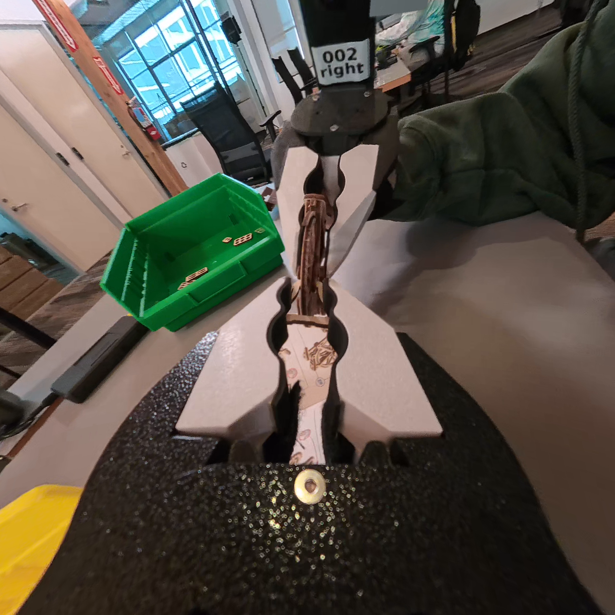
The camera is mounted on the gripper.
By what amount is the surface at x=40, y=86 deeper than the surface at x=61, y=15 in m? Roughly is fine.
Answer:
approx. 0.9m
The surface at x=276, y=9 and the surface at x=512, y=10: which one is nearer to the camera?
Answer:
the surface at x=512, y=10
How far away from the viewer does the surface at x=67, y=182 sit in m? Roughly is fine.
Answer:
approx. 3.4m
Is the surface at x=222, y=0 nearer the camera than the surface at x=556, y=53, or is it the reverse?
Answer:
the surface at x=556, y=53
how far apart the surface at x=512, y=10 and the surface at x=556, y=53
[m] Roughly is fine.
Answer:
approx. 6.1m
